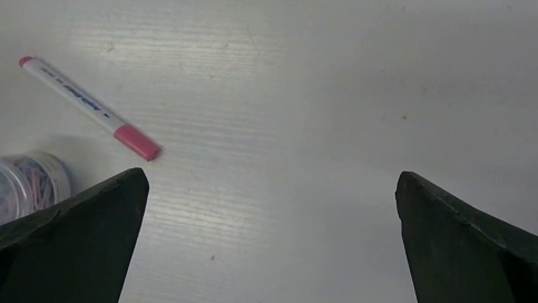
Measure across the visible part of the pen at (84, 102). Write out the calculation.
True size ~ 12.7 cm
Opposite edges: (24, 57), (157, 157)
Size in the image = sqrt((157 - 24)**2 + (157 - 57)**2) = 166 px
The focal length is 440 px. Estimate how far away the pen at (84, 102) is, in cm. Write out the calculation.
Depth = focal length * true size / size in the image = 440 * 12.7 / 166 = 33.7 cm
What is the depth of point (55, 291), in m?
0.092
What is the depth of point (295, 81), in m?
0.301
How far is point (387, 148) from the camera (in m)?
0.294
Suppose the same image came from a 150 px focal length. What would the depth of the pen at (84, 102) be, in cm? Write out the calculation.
Depth = focal length * true size / size in the image = 150 * 12.7 / 166 = 11.5 cm
